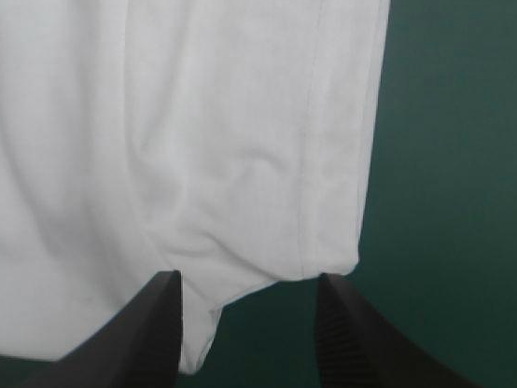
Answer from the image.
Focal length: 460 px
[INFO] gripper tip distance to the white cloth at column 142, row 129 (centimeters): 9.4
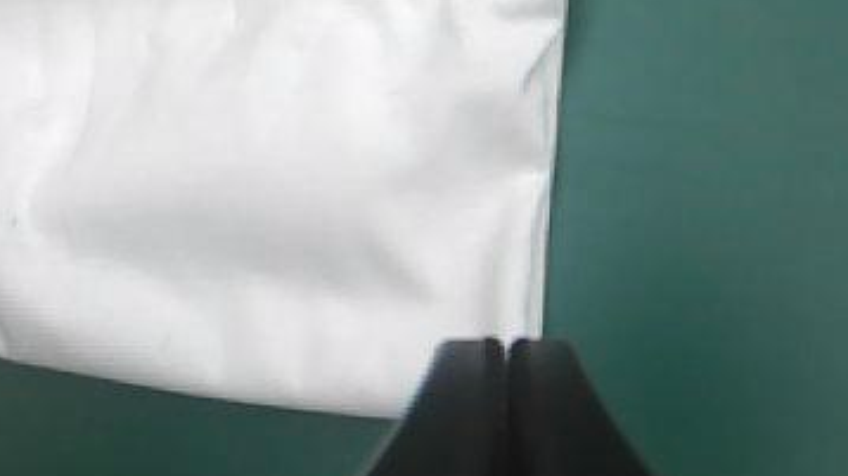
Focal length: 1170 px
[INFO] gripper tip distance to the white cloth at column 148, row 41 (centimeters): 26.0
